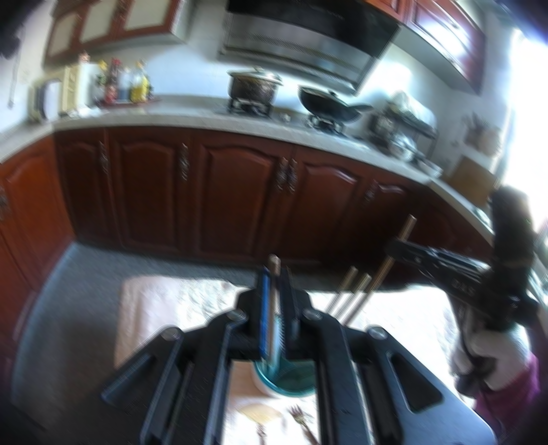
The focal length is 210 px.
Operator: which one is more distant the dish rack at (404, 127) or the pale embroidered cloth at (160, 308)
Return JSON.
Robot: {"answer": "dish rack"}
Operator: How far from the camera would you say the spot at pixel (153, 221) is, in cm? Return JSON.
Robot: {"answer_cm": 88.7}
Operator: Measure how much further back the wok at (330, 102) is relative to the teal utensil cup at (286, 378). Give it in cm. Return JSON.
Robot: {"answer_cm": 56.1}
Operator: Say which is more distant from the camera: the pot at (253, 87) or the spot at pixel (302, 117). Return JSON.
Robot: {"answer": "spot at pixel (302, 117)"}
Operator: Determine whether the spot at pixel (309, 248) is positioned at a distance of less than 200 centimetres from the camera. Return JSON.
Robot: {"answer": true}
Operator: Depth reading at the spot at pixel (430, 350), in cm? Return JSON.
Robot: {"answer_cm": 36.2}
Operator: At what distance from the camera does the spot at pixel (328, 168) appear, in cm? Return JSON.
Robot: {"answer_cm": 82.6}
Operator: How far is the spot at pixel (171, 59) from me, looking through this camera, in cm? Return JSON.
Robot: {"answer_cm": 85.5}
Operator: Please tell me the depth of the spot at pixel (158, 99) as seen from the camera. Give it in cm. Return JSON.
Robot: {"answer_cm": 90.5}
